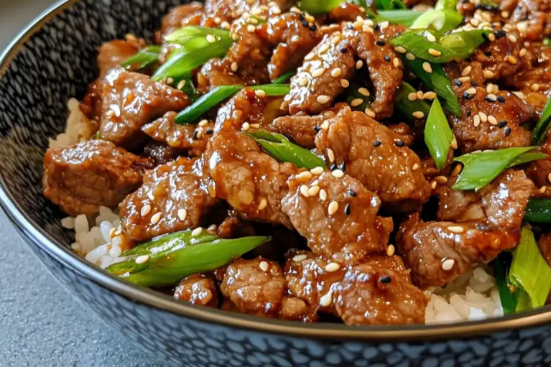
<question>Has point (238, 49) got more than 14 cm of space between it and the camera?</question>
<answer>Yes</answer>
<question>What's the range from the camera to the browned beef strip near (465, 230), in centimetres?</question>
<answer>22.9 cm, roughly.</answer>
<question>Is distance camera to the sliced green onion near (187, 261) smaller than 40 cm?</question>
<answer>Yes</answer>
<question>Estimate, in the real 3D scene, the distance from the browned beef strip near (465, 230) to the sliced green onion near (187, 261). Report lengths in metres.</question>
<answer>0.073 m</answer>
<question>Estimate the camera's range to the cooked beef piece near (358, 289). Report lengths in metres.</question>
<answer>The camera is 0.213 m from the cooked beef piece near (358, 289).</answer>
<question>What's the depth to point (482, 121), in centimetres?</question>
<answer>About 25.4 cm from the camera.</answer>
